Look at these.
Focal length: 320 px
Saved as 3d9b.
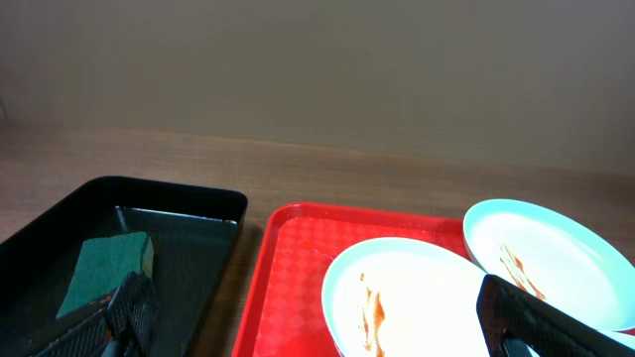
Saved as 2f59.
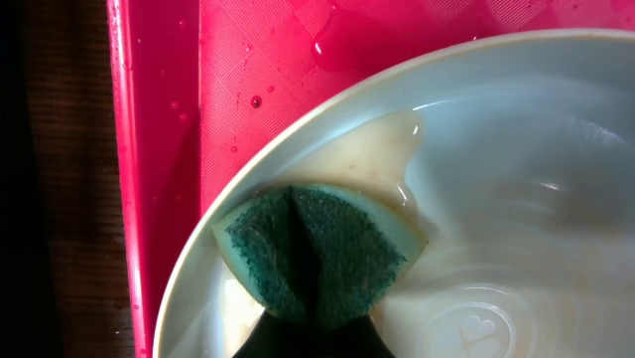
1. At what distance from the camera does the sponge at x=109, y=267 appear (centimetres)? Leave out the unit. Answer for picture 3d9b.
27.0
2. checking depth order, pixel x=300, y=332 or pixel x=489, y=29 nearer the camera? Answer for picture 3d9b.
pixel x=300, y=332
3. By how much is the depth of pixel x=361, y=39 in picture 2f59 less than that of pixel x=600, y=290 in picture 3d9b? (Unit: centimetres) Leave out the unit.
25.9
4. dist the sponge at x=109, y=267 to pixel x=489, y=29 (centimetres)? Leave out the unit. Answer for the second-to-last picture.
61.4
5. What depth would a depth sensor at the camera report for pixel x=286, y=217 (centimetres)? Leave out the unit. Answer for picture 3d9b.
39.5
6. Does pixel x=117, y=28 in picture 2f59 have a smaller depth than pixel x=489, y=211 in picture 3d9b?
yes
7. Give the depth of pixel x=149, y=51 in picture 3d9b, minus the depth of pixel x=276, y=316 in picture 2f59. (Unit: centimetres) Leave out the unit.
45.6
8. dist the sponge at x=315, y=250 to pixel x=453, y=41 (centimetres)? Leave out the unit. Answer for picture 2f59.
6.1
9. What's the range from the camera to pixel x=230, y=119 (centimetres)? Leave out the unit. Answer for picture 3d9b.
58.7
